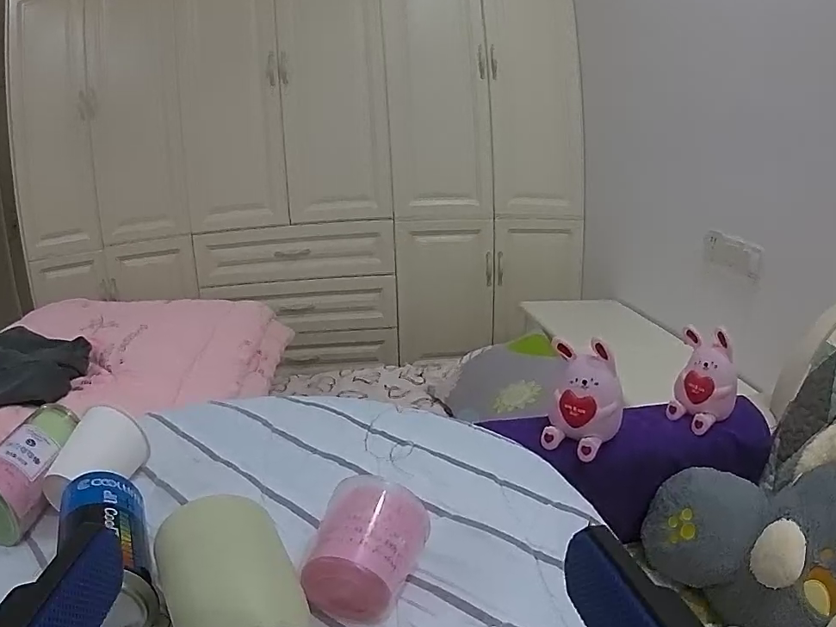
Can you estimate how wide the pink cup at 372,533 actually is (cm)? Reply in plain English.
The span of the pink cup at 372,533 from edge to edge is 5.8 centimetres.
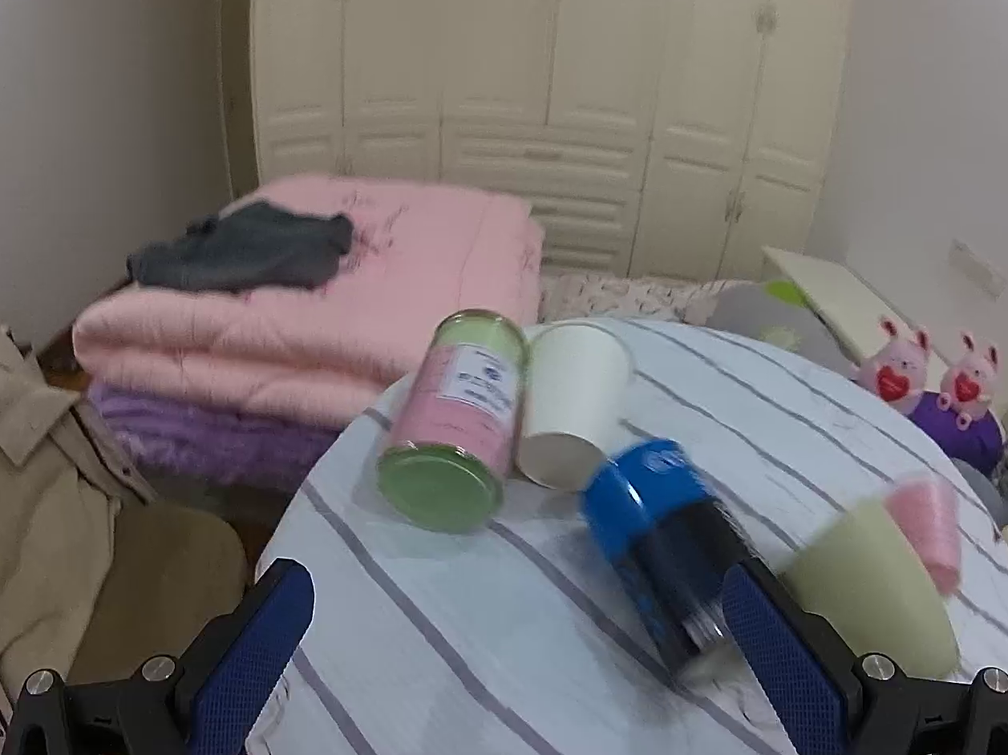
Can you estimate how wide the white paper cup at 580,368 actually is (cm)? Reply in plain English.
The span of the white paper cup at 580,368 from edge to edge is 5.4 centimetres.
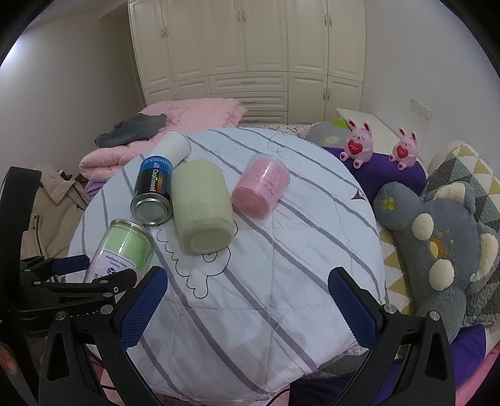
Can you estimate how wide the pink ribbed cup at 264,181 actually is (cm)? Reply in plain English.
The span of the pink ribbed cup at 264,181 from edge to edge is 5.8 centimetres.
